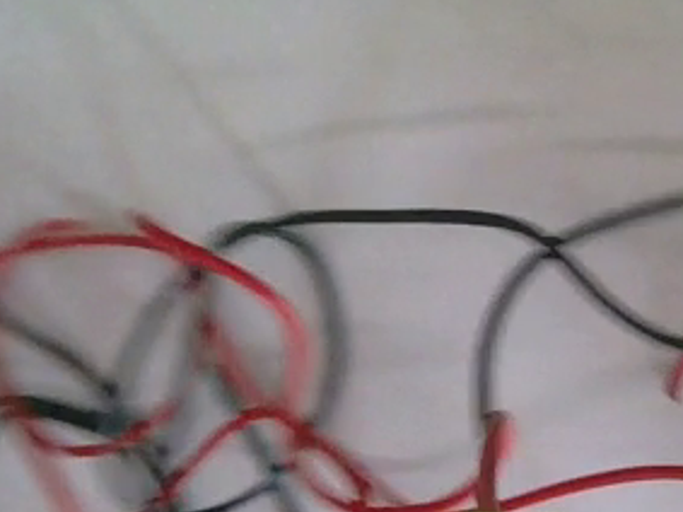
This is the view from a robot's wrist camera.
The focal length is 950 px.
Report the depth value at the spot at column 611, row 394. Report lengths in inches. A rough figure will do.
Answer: 9 in
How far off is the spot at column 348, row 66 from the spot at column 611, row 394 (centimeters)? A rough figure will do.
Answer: 11 cm
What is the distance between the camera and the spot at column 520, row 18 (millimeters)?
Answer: 233 mm
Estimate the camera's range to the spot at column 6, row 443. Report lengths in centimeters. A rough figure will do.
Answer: 31 cm
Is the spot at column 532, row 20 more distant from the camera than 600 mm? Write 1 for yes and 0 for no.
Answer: 0
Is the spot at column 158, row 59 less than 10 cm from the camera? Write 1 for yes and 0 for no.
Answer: 0
